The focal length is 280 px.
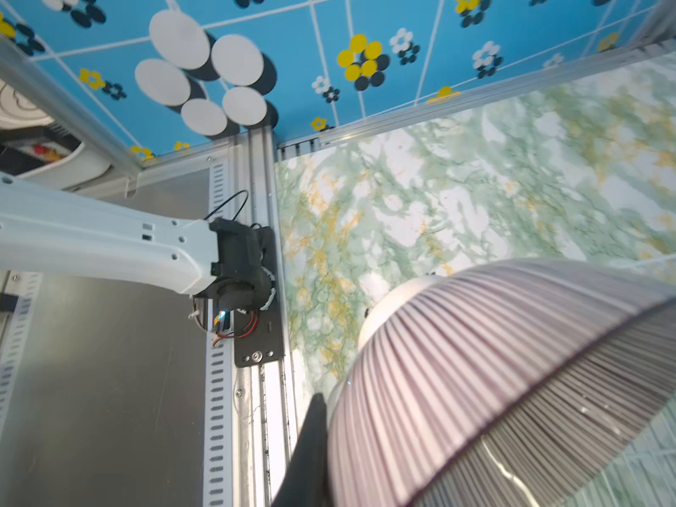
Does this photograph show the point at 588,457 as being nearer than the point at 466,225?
Yes

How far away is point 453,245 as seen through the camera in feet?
1.38

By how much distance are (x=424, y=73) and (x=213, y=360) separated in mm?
583

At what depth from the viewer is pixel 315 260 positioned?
448 mm

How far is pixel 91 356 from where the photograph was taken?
0.45 meters

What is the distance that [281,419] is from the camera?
37.9 centimetres

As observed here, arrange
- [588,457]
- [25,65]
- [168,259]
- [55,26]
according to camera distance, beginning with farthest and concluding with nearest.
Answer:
[25,65]
[55,26]
[168,259]
[588,457]

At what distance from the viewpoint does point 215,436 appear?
1.257 ft

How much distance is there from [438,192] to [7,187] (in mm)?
472

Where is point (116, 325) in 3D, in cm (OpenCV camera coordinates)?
(-36.5, 11.1, 46.5)

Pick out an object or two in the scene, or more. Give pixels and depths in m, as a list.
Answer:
- pinkish-purple ribbed bowl [498,372]: 0.047 m

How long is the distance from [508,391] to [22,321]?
2.455ft

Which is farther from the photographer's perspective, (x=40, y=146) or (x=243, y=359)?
(x=40, y=146)

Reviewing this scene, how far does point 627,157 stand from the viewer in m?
0.42

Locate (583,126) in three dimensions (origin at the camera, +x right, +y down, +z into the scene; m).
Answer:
(0.390, -0.191, 0.447)

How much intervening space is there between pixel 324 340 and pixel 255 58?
1.403 ft

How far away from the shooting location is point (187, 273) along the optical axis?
0.910ft

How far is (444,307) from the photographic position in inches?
2.51
